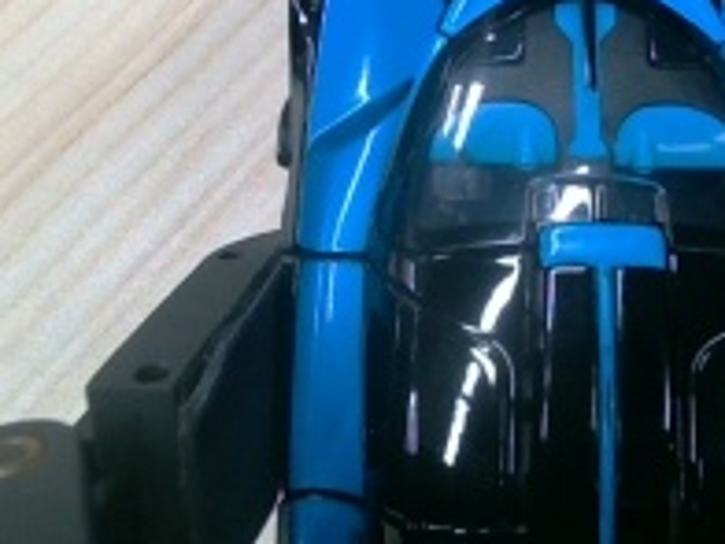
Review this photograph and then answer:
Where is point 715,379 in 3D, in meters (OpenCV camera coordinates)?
(0.032, 0.010, 0.069)

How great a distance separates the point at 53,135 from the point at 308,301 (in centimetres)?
8.8

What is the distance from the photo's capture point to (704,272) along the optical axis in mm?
70

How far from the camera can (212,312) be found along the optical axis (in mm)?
73

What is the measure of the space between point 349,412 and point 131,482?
21 mm

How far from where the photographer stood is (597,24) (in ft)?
0.245

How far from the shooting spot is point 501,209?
0.240ft

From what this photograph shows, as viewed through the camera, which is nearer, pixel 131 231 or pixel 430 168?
pixel 430 168

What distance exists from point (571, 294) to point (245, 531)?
1.39 inches

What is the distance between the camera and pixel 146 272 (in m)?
0.141

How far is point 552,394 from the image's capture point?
2.67 inches

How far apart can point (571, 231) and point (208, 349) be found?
0.032 metres

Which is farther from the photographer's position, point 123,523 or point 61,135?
point 61,135

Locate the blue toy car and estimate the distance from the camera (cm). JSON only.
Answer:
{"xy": [589, 246], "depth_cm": 6.8}

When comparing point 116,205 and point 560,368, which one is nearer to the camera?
point 560,368

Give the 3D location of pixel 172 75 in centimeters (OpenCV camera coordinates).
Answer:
(-3.3, -3.5, 14.8)

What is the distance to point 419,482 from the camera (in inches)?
2.87

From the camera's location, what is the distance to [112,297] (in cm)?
14.1
